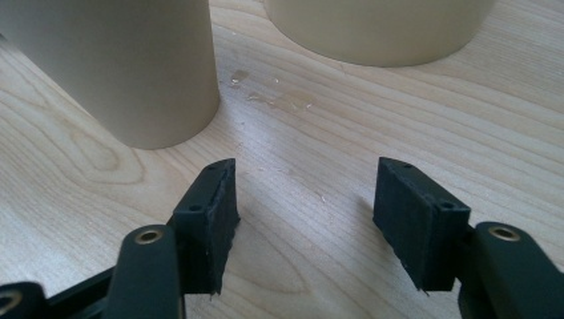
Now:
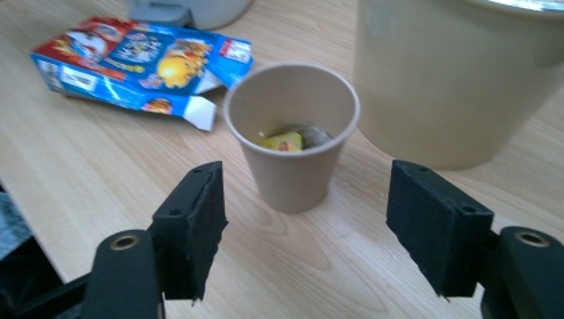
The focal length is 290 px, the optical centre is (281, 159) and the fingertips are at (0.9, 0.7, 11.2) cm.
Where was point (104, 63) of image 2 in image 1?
out of view
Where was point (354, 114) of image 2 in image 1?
out of view
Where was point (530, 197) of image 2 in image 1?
[520, 92]
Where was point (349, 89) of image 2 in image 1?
out of view
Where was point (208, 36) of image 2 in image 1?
out of view
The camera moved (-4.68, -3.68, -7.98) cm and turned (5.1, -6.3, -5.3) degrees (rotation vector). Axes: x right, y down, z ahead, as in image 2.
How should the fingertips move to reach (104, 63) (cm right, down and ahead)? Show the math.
Match in image 1: out of view, so can't triangulate
Depth by eye ~ 27.3 cm
Right of the camera ~ -16.8 cm
Down from the camera ~ -9.2 cm
From the fingertips = (right, down, depth) - fingertips = (-16.8, -9.2, 27.3) - (0.9, 0.7, 11.2) = (-17.7, -9.9, 16.1) cm
Between the fingers? no
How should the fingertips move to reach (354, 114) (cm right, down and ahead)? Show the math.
Match in image 1: out of view, so can't triangulate
Depth by eye ~ 15.2 cm
Right of the camera = (x - centre x) * depth / focal length = (354 - 281) * 15.2 / 290 = 3.8 cm
Down from the camera = (y - centre y) * depth / focal length = (114 - 159) * 15.2 / 290 = -2.4 cm
From the fingertips = (right, down, depth) - fingertips = (3.8, -2.4, 15.2) - (0.9, 0.7, 11.2) = (2.9, -3.1, 4.0) cm
Between the fingers? no
